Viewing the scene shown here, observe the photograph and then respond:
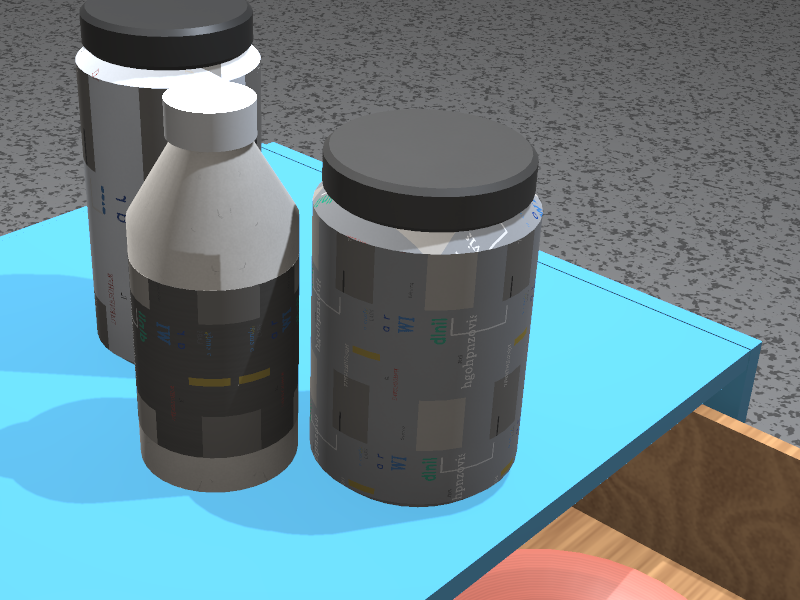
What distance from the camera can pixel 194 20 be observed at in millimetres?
462

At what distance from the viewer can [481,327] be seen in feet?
1.36

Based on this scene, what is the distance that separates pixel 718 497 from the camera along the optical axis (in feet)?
1.90

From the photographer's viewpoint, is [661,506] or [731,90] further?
[731,90]

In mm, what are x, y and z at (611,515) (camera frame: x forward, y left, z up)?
(626, -102, -104)

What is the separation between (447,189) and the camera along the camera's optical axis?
39.3 centimetres

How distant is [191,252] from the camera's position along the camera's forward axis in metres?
0.41

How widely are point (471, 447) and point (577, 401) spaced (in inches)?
3.58

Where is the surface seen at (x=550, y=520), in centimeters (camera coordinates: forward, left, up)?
(46.4, -5.4, -7.9)

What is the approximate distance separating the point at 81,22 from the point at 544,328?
233 millimetres

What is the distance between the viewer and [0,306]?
562mm

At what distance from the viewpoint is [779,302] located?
1850 mm

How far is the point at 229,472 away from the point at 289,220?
0.09 metres

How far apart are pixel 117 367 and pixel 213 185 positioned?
14.2 cm

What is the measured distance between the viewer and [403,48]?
9.088ft

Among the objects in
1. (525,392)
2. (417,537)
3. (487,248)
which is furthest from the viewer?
(525,392)
